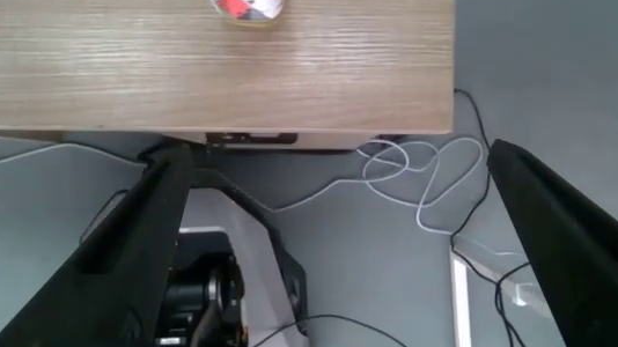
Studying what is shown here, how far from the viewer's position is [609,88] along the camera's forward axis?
3.527ft

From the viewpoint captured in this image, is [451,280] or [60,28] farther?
[451,280]

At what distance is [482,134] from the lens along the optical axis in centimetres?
108.2

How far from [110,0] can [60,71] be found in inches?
3.12

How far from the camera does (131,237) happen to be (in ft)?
0.274

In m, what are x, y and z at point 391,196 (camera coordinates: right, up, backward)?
(0.237, -0.063, -1.086)

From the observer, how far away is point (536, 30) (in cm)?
108.0

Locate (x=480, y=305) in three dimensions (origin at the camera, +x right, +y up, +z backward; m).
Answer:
(0.489, -0.377, -1.073)

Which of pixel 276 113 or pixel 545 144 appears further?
pixel 545 144

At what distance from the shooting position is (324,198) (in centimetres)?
108.8

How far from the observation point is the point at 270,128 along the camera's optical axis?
1.156 feet

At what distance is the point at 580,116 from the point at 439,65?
97.9 cm

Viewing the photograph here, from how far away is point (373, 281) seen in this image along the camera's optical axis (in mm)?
1085

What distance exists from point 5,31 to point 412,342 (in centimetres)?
112.0

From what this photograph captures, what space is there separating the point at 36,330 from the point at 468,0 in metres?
1.253

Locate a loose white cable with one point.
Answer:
(426,176)

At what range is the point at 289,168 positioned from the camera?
3.574ft
